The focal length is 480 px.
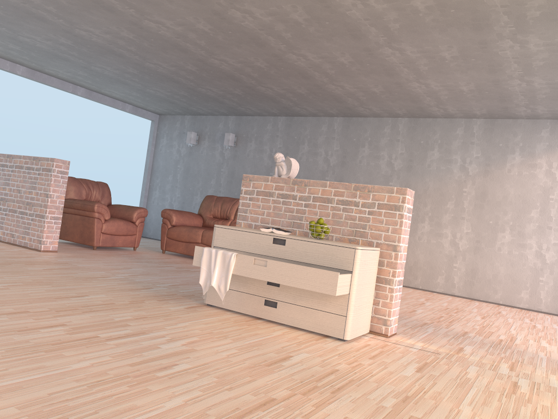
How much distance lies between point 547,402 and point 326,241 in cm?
153

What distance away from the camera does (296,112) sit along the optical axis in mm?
7777

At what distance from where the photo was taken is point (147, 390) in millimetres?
1846

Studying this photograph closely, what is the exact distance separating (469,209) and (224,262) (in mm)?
4487

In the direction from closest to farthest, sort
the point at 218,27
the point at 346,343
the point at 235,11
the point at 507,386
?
the point at 507,386 < the point at 346,343 < the point at 235,11 < the point at 218,27

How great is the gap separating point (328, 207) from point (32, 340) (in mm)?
2189

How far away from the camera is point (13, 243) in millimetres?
5644

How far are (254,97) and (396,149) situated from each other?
2.27 m

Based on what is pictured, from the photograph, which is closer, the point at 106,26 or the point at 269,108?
the point at 106,26

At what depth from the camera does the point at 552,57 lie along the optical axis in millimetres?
4295

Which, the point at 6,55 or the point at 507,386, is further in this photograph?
the point at 6,55

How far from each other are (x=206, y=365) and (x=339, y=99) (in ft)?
16.7

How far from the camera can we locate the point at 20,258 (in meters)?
4.68

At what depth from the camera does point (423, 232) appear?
6.91m

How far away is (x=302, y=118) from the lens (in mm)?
8061

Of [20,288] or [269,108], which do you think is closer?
[20,288]

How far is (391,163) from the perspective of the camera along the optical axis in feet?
23.7

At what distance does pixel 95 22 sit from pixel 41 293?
119 inches

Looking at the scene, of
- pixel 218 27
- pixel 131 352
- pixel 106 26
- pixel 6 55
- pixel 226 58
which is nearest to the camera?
pixel 131 352

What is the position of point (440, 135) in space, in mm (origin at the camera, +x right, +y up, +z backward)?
(2311, 1056, -6911)

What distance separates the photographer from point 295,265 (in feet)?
9.97

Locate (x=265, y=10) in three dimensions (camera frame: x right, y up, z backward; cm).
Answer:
(-12, 170, -413)

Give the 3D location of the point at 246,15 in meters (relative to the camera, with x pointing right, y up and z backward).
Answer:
(-0.29, 1.72, -4.29)
